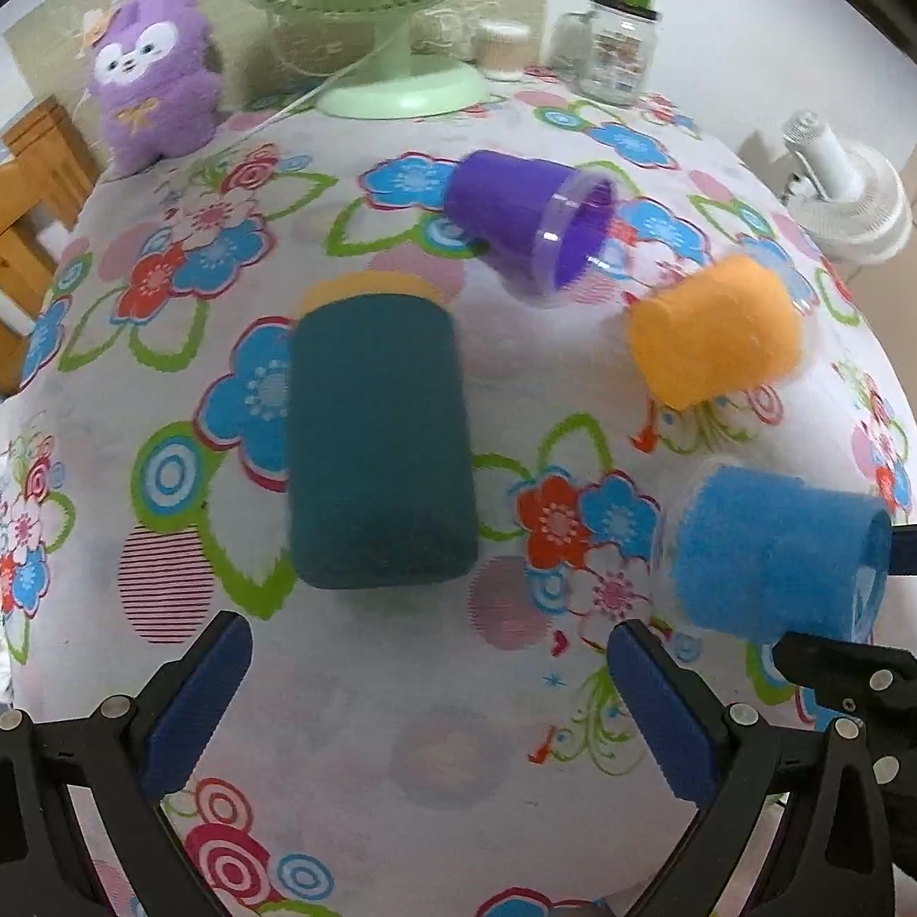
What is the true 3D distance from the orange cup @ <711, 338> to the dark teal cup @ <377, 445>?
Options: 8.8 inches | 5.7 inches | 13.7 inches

5.7 inches

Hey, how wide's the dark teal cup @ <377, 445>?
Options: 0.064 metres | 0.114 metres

0.064 metres

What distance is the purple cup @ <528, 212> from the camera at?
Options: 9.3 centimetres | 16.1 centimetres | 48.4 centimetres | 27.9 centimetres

16.1 centimetres

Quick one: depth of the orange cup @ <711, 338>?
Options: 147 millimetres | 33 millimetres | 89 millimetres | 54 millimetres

147 millimetres

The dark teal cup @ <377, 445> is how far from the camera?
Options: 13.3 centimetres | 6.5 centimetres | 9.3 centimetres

13.3 centimetres

